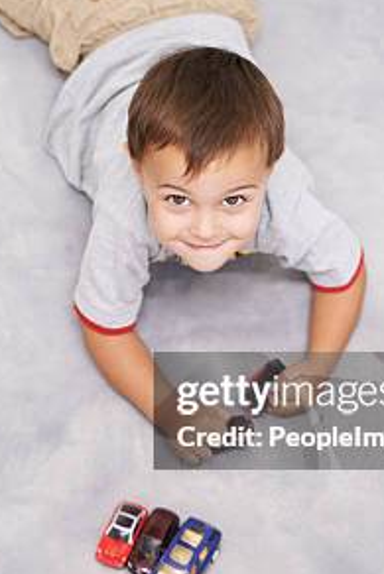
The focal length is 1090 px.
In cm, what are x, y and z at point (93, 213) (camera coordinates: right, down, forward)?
(-10, -8, 117)

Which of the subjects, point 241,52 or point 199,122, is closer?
point 199,122

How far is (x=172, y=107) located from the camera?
937 millimetres

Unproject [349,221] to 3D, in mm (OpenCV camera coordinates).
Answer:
(180, -75, 1239)

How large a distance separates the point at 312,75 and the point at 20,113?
1.18ft

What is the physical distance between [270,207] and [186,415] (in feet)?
0.74

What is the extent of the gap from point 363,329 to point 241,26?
40 cm

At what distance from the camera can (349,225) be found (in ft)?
4.06

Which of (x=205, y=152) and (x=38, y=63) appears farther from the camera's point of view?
(x=38, y=63)

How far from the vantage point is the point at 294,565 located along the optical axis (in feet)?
3.41

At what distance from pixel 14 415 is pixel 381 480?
1.22 ft

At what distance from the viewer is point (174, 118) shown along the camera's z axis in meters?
0.93

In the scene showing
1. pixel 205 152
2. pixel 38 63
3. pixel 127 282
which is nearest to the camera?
pixel 205 152

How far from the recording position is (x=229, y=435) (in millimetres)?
1102

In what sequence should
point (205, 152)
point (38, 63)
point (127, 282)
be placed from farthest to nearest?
point (38, 63)
point (127, 282)
point (205, 152)

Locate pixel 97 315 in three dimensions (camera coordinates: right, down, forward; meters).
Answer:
(-0.09, 0.03, 1.09)

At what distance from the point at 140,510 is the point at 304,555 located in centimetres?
16

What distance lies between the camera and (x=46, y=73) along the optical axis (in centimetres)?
134

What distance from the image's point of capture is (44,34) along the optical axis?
4.33 ft

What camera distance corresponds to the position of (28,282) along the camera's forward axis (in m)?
1.20

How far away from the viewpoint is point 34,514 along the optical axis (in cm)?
107

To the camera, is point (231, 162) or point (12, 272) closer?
point (231, 162)

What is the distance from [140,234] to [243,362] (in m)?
0.19
